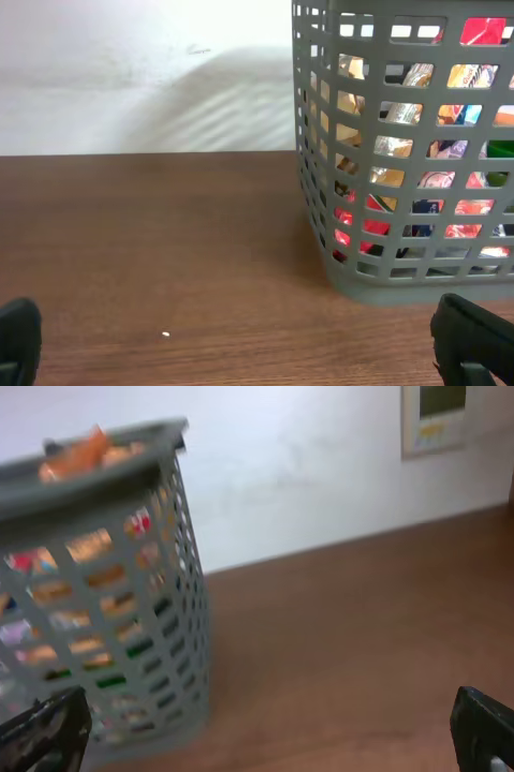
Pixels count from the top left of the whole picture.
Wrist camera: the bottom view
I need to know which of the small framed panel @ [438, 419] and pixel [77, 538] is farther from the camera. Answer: small framed panel @ [438, 419]
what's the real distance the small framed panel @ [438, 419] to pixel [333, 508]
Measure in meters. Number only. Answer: 0.230
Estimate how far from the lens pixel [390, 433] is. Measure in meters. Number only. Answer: 0.584
